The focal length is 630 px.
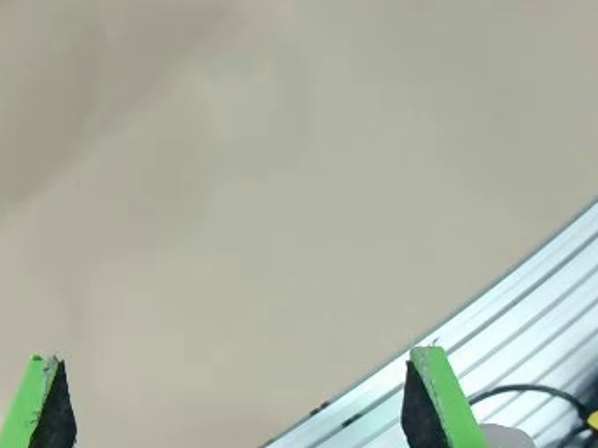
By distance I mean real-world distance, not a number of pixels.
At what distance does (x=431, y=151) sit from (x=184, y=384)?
0.221m

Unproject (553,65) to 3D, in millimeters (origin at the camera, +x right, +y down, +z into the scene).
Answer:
(172, -104, 394)

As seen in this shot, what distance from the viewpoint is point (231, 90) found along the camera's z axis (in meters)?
0.376

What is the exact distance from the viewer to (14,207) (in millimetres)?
374

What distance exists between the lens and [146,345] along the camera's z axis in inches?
15.77

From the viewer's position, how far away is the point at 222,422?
1.367ft

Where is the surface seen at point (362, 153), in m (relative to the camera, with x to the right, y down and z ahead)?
(0.040, -0.044, 0.392)

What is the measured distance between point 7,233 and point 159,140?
0.117 metres

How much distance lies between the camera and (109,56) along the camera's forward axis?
0.364 meters

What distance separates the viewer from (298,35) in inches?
14.71

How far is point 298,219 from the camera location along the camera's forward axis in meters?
0.395

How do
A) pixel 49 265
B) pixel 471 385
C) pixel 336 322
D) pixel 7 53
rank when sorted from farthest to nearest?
pixel 471 385 → pixel 336 322 → pixel 49 265 → pixel 7 53

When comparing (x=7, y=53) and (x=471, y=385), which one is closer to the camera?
(x=7, y=53)

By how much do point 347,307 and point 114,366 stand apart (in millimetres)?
159

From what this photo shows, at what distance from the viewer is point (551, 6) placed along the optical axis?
387mm

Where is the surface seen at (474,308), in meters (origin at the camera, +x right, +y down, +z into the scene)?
(0.166, 0.080, 0.578)

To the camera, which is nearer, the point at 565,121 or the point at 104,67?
the point at 104,67

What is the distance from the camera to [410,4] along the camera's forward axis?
1.237ft

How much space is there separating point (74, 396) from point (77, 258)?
99 mm

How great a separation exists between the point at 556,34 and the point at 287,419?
1.042ft

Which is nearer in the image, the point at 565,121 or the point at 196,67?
the point at 196,67

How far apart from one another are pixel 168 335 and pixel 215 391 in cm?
5.1

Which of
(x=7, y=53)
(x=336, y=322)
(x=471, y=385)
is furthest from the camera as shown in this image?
(x=471, y=385)
